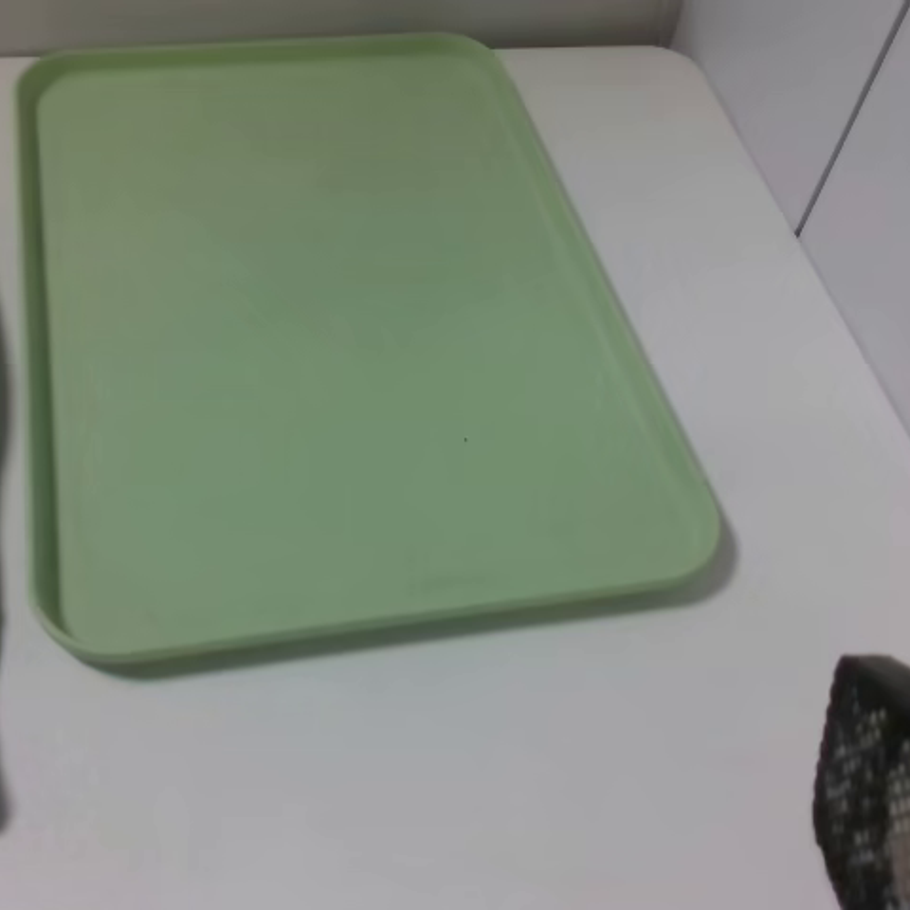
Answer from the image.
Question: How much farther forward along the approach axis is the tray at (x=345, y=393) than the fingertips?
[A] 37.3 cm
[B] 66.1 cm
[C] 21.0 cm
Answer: [A]

